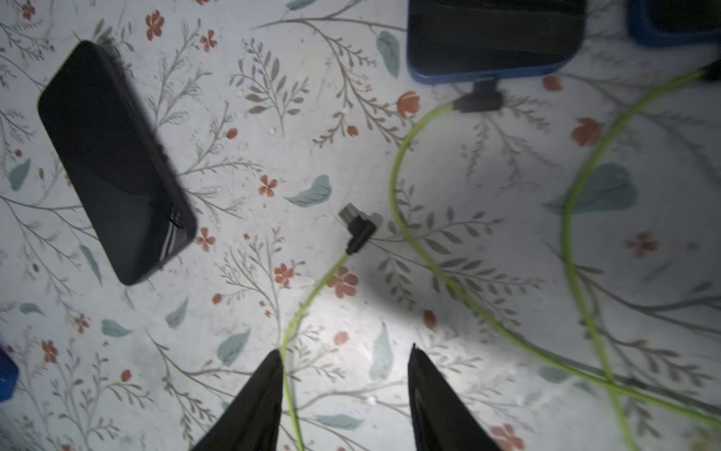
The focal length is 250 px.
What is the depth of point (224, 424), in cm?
6.2
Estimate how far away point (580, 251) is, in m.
0.11
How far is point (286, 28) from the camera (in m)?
0.14
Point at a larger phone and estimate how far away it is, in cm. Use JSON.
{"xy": [136, 207], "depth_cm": 16.4}
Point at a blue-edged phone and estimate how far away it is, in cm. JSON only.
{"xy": [471, 40], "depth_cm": 11.3}
